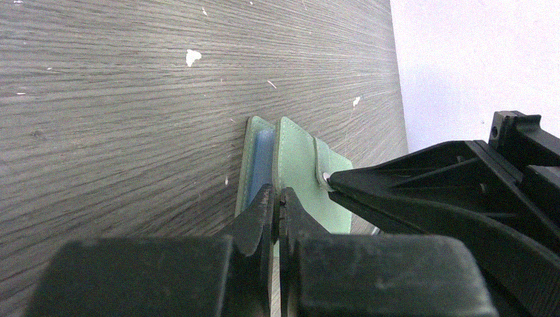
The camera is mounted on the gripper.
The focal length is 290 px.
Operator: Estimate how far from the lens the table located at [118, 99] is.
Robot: Its depth is about 4.1 in.
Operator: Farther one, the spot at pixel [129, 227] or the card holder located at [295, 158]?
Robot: The card holder located at [295, 158], by depth.
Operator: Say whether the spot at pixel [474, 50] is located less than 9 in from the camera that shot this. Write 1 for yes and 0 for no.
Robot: 0
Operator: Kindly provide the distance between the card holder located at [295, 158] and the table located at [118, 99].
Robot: Around 3.5 in.
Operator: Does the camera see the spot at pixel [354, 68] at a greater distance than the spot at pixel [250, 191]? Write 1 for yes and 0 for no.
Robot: 1
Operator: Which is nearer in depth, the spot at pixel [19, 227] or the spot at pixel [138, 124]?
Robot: The spot at pixel [19, 227] is nearer the lens.
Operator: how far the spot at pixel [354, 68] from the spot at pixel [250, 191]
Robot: The distance is about 9.2 in.
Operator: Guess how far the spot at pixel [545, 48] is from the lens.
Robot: 18.0 in or so.
